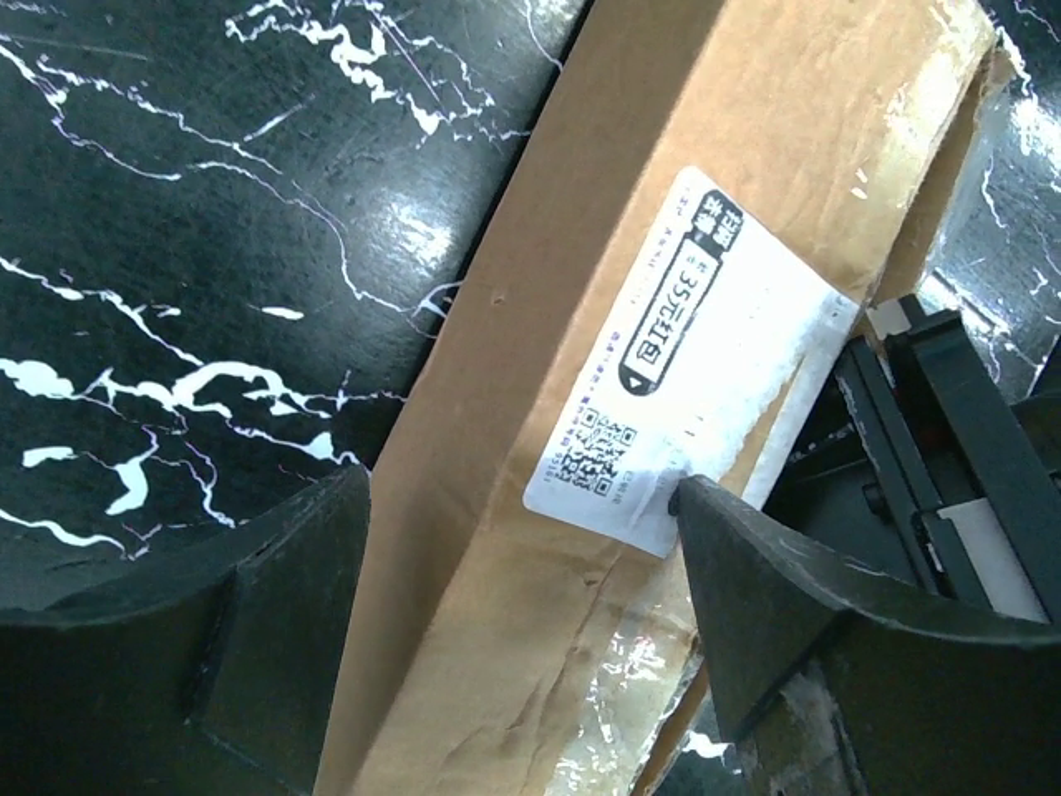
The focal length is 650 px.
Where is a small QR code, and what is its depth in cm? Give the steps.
Location: (602, 440)
Opposite edges: (580, 487), (611, 420)
Size in the image = sqrt((611 - 580)**2 + (487 - 420)**2) = 74 px
Actual size ~ 1.5 cm
Distance from the camera = focal length * actual size / size in the image = 650 * 1.5 / 74 = 13.2 cm
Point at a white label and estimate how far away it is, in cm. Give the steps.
Location: (717, 315)
Opposite edges: (620, 539), (771, 236)
Size in the image = sqrt((771 - 620)**2 + (539 - 236)**2) = 339 px
Actual size ~ 7.3 cm
Distance from the camera = focal length * actual size / size in the image = 650 * 7.3 / 339 = 14.0 cm
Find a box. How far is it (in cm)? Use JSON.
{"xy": [808, 111], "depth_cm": 13.7}
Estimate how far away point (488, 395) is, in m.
0.14
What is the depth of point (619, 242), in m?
0.12
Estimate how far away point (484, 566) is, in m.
0.13
